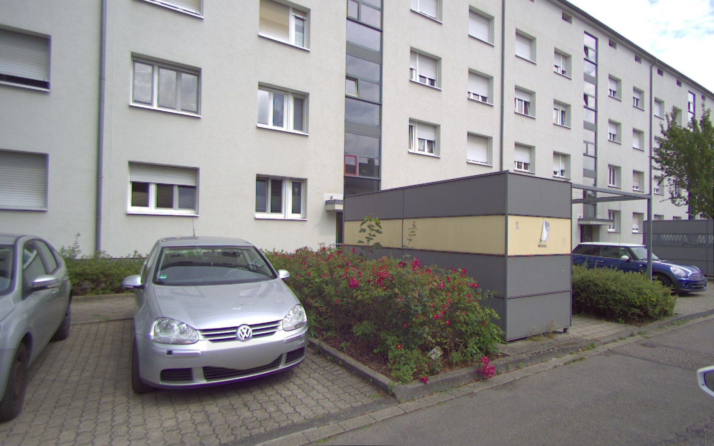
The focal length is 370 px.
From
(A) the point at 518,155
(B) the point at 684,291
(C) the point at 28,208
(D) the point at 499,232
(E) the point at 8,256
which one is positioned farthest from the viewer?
(A) the point at 518,155

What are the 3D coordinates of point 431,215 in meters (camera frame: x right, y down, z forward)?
(1.21, -0.17, 6.15)

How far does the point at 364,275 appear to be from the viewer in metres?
5.26

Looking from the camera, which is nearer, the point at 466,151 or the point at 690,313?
the point at 690,313

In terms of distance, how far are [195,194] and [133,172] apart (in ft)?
5.30

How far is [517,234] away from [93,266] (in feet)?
27.8

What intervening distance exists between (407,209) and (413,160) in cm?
868

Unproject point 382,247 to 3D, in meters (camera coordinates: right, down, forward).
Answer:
(0.44, 0.41, 7.28)

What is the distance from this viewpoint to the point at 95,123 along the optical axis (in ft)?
30.4

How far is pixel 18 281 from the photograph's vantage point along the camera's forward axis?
3.51 metres

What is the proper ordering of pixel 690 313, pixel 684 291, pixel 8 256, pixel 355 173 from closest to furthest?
pixel 8 256 → pixel 690 313 → pixel 684 291 → pixel 355 173

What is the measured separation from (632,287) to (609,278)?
0.42 metres

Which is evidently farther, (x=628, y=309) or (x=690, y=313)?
(x=690, y=313)

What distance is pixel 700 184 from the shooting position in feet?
56.1

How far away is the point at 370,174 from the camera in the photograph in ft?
49.5

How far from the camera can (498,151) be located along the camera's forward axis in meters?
17.8

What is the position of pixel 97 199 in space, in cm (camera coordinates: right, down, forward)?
(-665, -64, 927)

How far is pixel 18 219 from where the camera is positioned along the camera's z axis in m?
8.53

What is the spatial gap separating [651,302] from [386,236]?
16.2 feet

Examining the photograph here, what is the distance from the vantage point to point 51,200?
349 inches

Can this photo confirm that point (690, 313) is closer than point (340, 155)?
Yes

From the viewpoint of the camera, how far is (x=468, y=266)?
542 cm

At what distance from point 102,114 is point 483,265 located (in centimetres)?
990
